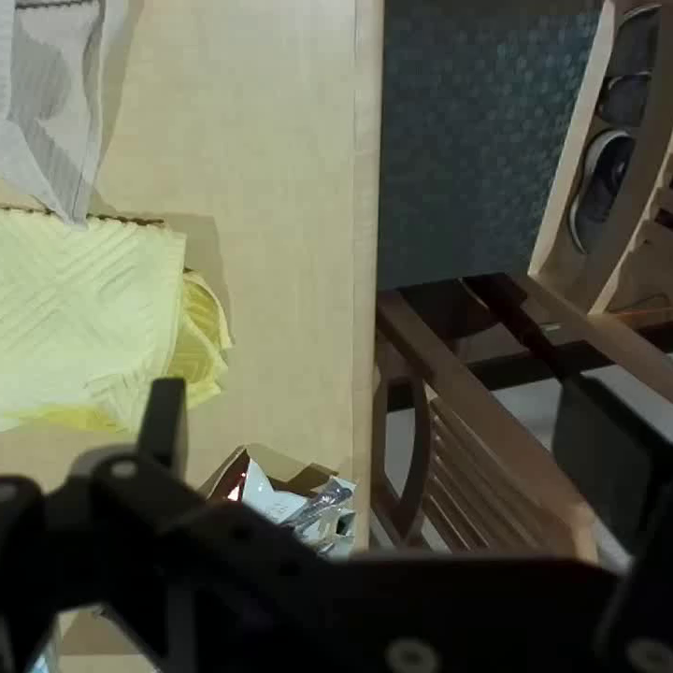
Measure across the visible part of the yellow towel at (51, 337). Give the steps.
Actual size: about 15.7 cm
Opposite edges: (41, 419), (65, 225)
Size in pixels = sqrt((65 - 41)^2 + (419 - 225)^2) = 195 px
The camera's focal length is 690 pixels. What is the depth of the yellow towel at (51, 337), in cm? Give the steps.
Distance from the camera = focal length * actual size / size in pixels = 690 * 15.7 / 195 = 55.6 cm
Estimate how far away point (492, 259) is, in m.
1.009
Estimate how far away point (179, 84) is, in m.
0.484
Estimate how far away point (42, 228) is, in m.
0.506
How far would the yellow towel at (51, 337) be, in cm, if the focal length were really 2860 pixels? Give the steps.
Distance from the camera = focal length * actual size / size in pixels = 2860 * 15.7 / 195 = 230.3 cm
